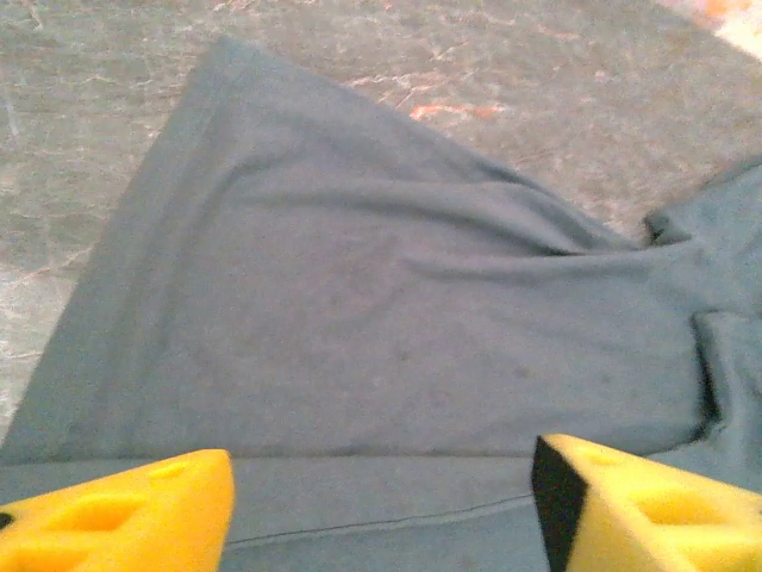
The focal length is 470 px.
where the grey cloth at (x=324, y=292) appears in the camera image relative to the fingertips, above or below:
Above
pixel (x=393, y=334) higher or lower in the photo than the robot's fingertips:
Higher
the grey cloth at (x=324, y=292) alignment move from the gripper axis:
Left by 3.2cm; down by 4.4cm
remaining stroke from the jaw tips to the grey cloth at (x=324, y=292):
16.3cm
